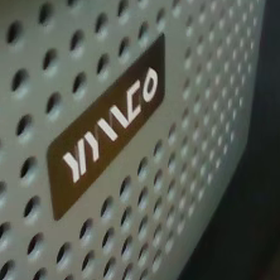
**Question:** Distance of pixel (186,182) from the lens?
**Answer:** 0.241 metres

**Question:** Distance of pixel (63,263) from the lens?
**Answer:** 0.177 metres

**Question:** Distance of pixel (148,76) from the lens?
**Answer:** 0.193 metres

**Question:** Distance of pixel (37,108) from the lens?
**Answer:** 0.150 metres

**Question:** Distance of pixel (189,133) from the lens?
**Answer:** 0.234 metres

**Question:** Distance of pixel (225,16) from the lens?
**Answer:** 0.240 metres

